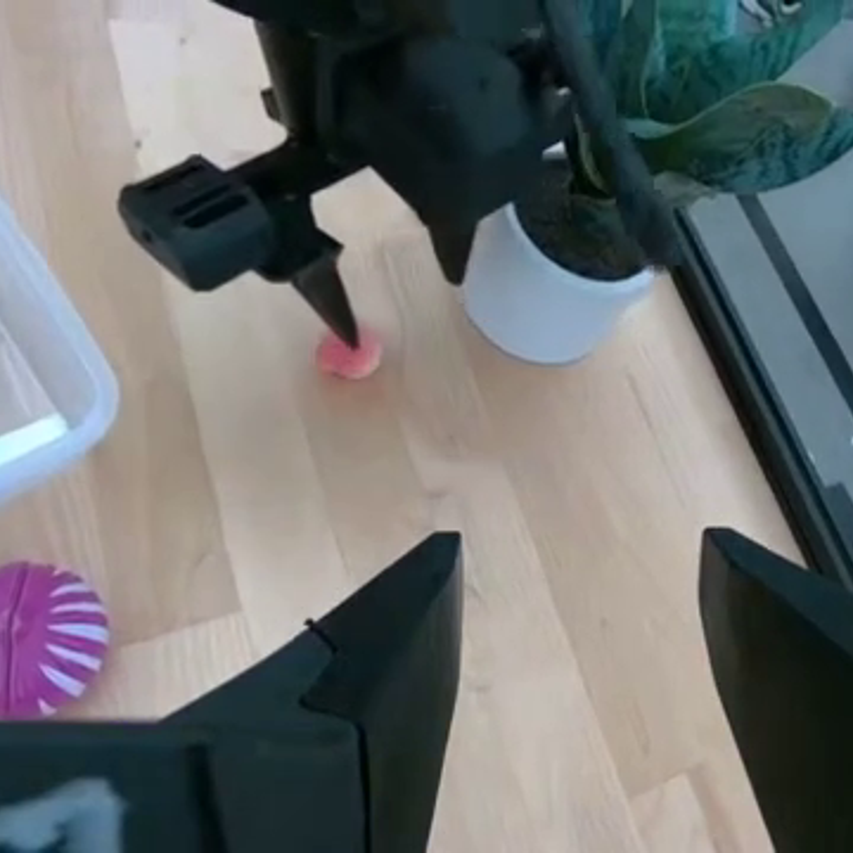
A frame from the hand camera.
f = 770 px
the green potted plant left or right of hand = right
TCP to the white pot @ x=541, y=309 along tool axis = 11.4 inches
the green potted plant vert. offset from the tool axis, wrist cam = 2.4 inches up
